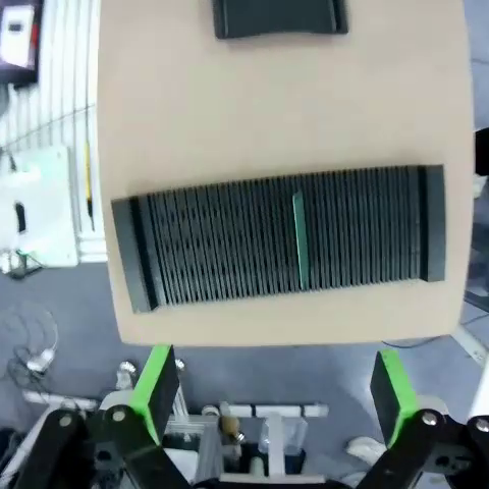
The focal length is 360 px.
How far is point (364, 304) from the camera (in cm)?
57.7
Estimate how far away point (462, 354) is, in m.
1.661
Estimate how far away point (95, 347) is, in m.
1.583
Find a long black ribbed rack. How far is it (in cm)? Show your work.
Location: (315, 231)
Endpoints: (276, 178), (288, 292)
Span in the image = √((288 - 276)² + (292 - 178)²) = 115 px
Actual span ≈ 17.2 cm
Depth = focal length · actual span / span in the image = 360 · 17.2 / 115 = 53.8 cm
